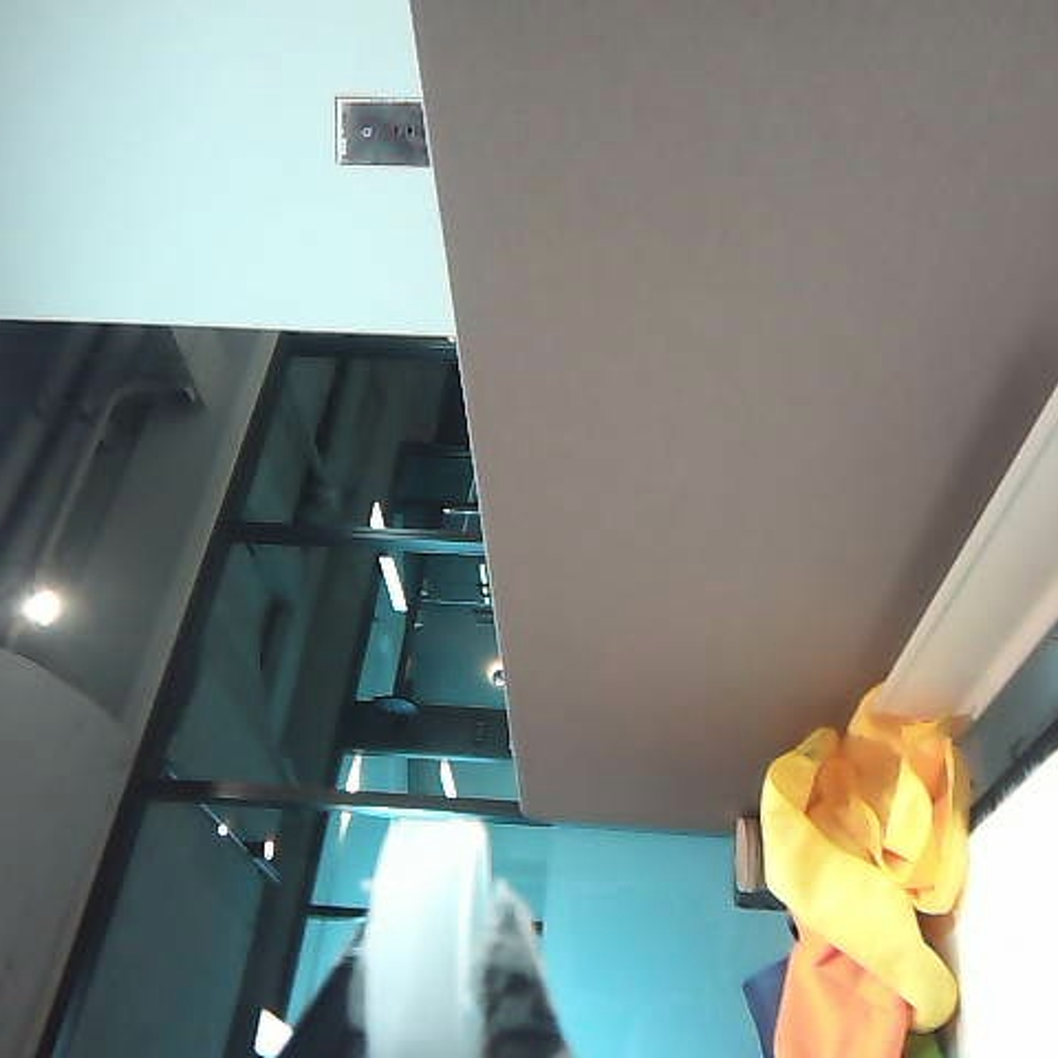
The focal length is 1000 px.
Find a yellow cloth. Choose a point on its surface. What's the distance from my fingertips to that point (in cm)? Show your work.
Where the fingertips would meet: at (448, 916), depth ≈ 9.6 cm
Yellow cloth: at (865, 810), depth ≈ 76.5 cm
Forward = object depth − fingertip depth = 76.5 − 9.6 = 66.9 cm
Right of the fingertips ≈ 25.5 cm
Down from the fingertips ≈ 17.9 cm
Total distance = √(forward² + right² + down²) = √(66.9² + 25.5² + 17.9²) = 73.8 cm
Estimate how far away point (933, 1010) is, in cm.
68.0
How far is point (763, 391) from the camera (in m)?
0.52
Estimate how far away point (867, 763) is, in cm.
77.6
